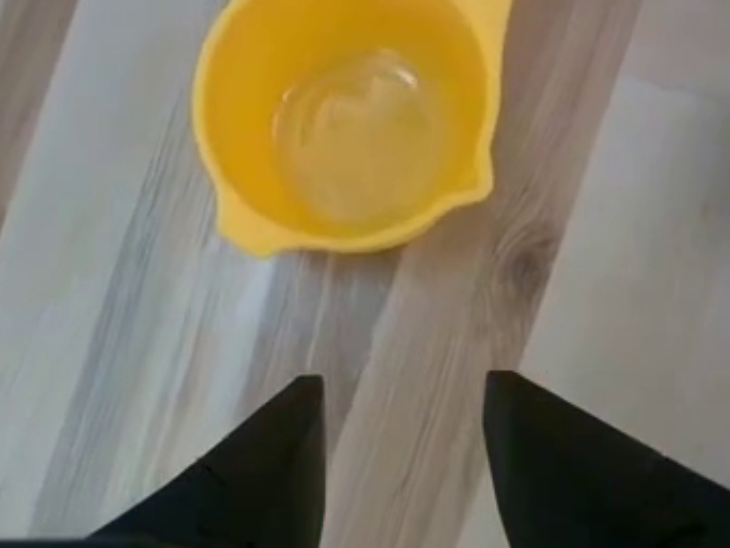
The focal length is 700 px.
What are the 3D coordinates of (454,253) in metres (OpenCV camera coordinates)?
(0.027, -0.006, 0.213)

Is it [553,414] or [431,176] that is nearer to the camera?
[553,414]

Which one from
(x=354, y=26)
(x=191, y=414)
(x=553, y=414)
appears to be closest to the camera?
(x=553, y=414)

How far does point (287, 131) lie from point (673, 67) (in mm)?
116

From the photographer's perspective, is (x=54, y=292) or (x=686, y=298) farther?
(x=54, y=292)

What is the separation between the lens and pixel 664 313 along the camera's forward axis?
0.205m

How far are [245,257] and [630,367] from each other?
0.398ft

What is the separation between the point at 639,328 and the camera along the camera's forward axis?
8.09 inches

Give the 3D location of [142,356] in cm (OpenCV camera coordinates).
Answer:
(-7.3, 2.7, 22.3)

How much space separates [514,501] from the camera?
0.302 feet

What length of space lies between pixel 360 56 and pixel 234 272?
7.7 centimetres

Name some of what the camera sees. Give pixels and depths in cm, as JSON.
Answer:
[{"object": "yellow cup", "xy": [343, 105], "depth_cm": 21.5}]

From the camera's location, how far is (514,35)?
0.215 m

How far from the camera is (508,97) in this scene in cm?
21.4

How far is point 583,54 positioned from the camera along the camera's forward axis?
21.2 centimetres

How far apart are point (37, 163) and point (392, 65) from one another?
12.4 centimetres

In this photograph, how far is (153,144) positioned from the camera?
0.226 metres

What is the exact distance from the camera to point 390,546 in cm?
21.0
